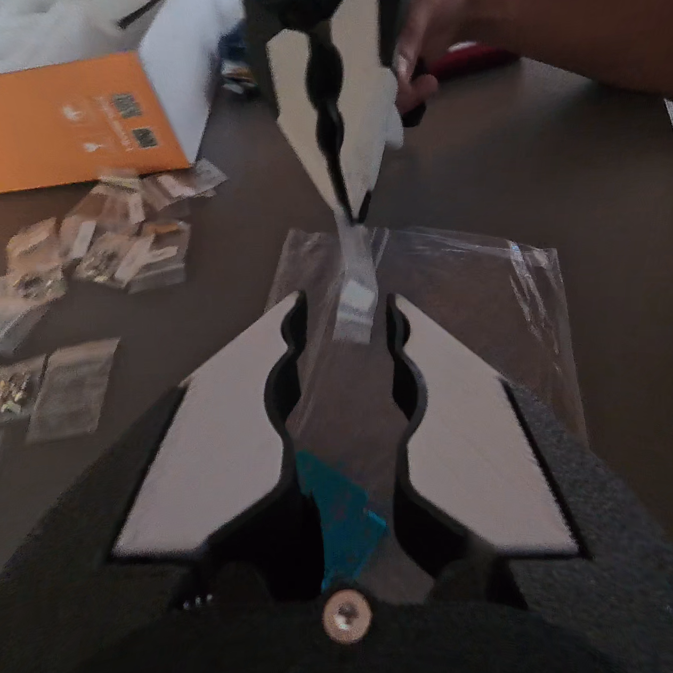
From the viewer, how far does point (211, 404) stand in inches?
3.51

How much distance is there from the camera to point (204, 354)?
0.254 metres

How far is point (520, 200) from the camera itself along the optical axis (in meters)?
0.282

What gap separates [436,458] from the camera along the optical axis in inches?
3.00

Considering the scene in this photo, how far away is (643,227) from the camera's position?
10.02 inches

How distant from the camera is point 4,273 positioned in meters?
0.320

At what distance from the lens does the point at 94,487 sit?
0.239ft

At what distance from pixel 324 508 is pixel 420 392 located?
10.0cm

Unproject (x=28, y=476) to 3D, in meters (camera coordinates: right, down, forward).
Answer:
(-0.159, 0.073, 0.229)

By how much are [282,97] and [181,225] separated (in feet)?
0.445

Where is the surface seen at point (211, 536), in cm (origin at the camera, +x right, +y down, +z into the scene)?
(-1.8, 3.0, 6.5)

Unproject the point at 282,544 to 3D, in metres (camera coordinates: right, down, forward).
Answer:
(-0.009, 0.036, 0.074)

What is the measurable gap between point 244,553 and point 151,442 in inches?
1.11

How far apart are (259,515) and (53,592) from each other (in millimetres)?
28

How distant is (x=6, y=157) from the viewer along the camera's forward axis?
0.347 m

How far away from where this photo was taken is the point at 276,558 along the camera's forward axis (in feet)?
0.563
